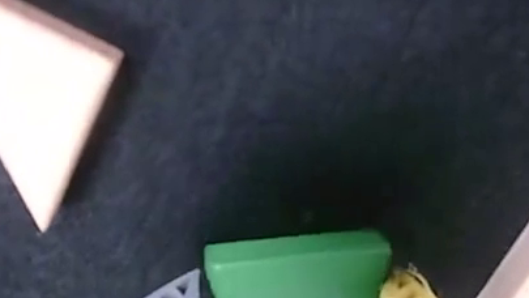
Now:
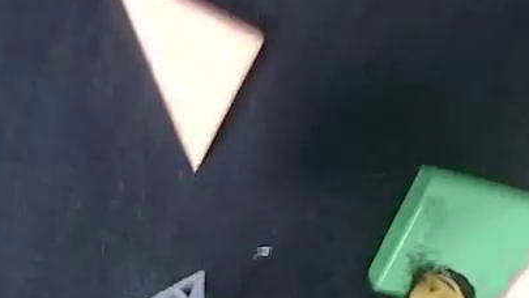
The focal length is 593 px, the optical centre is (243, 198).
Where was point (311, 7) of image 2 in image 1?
[187, 14]
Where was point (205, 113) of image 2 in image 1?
[50, 154]
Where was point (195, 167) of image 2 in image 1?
[43, 225]
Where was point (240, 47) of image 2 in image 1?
[90, 68]
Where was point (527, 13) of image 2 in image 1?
[472, 23]
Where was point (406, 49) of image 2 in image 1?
[318, 70]
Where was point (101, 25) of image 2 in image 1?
out of view
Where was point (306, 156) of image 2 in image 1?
[198, 208]
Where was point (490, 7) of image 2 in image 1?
[424, 14]
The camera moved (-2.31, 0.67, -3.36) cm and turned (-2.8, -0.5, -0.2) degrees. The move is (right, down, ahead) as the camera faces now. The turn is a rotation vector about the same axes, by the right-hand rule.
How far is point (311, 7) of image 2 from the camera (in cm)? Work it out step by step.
Match in image 1: (187, 14)
Lens distortion: small
Without the rotation = (187, 14) rotated by (2.8, 0.5, 0.2) degrees = (192, -18)
Parallax in x = 192 − 311 = -119 px
Pixels from centre = 192 − 243 = -51 px
Depth = (focal length × move right − pixels from centre × move ahead) ÷ parallax = (593 × (-2.31) − (-51) × (-3.36)) ÷ (-119) = (-1369.83 − 171.36) ÷ (-119) = -1541.19 ÷ (-119) = 13.0 cm
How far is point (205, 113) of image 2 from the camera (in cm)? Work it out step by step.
Match in image 1: (50, 154)
Lens distortion: small
Without the rotation = (50, 154) rotated by (2.8, 0.5, 0.2) degrees = (55, 124)
Parallax in x = 55 − 205 = -150 px
Pixels from centre = 55 − 243 = -188 px
Depth = (focal length × move right − pixels from centre × move ahead) ÷ parallax = (593 × (-2.31) − (-188) × (-3.36)) ÷ (-150) = (-1369.83 − 631.68) ÷ (-150) = -2001.51 ÷ (-150) = 13.3 cm
